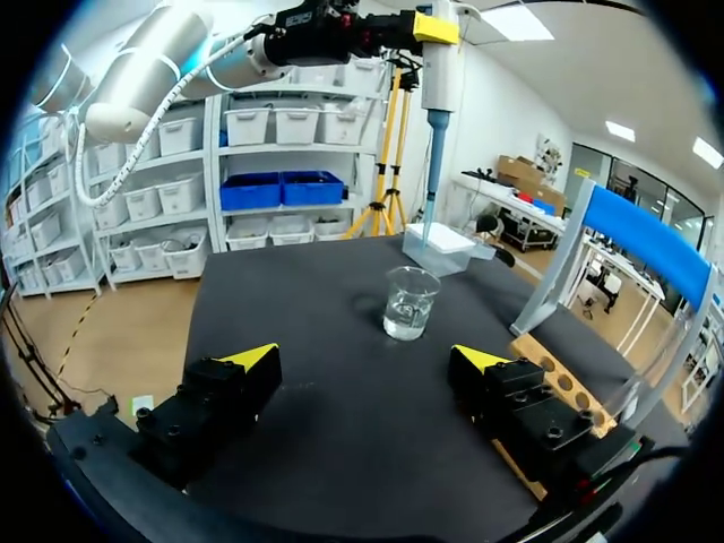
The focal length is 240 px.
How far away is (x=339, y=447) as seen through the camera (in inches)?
6.81

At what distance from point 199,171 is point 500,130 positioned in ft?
11.78

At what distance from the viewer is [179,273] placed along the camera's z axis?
51.49 inches

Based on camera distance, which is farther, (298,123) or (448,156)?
(448,156)

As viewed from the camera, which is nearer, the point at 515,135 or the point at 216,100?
the point at 216,100

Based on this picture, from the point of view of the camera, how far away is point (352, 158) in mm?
2072

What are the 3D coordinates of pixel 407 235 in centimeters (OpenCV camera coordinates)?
(9.1, -6.2, 52.3)

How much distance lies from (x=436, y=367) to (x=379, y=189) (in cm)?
153.5

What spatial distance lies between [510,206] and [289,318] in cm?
204.0

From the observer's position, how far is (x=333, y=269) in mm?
452

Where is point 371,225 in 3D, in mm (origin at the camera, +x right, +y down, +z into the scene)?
(38, -302, 1880)

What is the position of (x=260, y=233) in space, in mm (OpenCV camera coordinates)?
(-841, -239, 1757)

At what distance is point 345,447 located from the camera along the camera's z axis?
6.85 inches

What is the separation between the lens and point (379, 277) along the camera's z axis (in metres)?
0.44

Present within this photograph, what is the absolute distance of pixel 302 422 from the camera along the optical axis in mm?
191

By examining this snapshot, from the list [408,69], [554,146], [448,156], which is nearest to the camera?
[408,69]

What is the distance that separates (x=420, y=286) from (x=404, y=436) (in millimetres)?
180

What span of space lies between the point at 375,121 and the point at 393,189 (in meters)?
0.63

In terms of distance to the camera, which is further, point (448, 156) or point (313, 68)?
point (448, 156)

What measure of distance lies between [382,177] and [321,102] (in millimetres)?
834

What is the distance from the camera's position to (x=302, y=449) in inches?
6.49

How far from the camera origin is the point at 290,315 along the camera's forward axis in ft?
1.08

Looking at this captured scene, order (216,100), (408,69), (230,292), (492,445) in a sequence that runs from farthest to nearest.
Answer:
1. (408,69)
2. (216,100)
3. (230,292)
4. (492,445)
